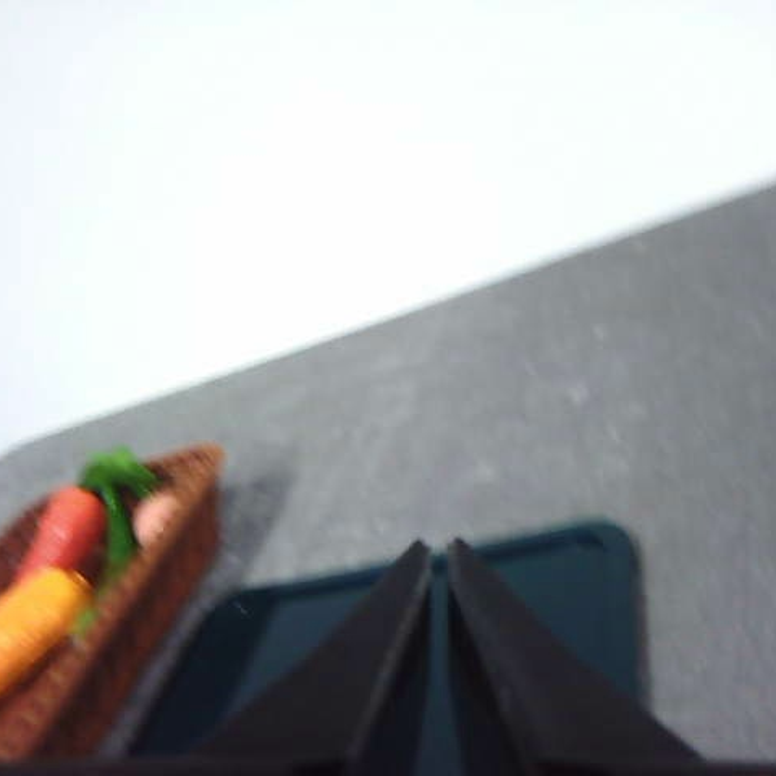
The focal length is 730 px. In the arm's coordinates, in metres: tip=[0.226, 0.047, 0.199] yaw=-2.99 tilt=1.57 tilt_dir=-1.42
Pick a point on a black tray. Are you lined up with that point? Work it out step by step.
Black tray: pixel (552, 600)
Spot straight below the gripper: below the picture
Error right in the picture ≈ -0.015 m
Error up in the picture ≈ 0.184 m
Picture right, in the arm's axes = (cos(yaw), sin(yaw)) = (cos(-2.99), sin(-2.99)) = (-0.989, -0.151)
Picture up, in the arm's axes = (-sin(yaw), cos(yaw)) = (0.151, -0.989)
Move = error right × picture right + error up × picture up = -0.015 × (-0.989, -0.151) + 0.184 × (0.151, -0.989) = (0.043, -0.180) m
Goal = tip + move = (0.226, 0.047) + (0.043, -0.180) = (0.269, -0.133) m
Length of the move = √(0.043² + (-0.180)²) = 0.185 m
Lined up (within 0.02 m)? 0.185 ≥ 0.02, so no
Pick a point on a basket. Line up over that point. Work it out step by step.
Basket: pixel (149, 607)
Spot straight below the gripper: below the picture
Error right in the picture ≈ -0.247 m
Error up in the picture ≈ 0.258 m
Picture right, in the arm's axes = (cos(yaw), sin(yaw)) = (cos(-2.99), sin(-2.99)) = (-0.989, -0.151)
Picture up, in the arm's axes = (-sin(yaw), cos(yaw)) = (0.151, -0.989)
Move = error right × picture right + error up × picture up = -0.247 × (-0.989, -0.151) + 0.258 × (0.151, -0.989) = (0.283, -0.218) m
Goal = tip + move = (0.226, 0.047) + (0.283, -0.218) = (0.509, -0.171) m
Length of the move = √(0.283² + (-0.218)²) = 0.357 m
Lined up already (within 0.02 m)? 0.357 ≥ 0.02, so no
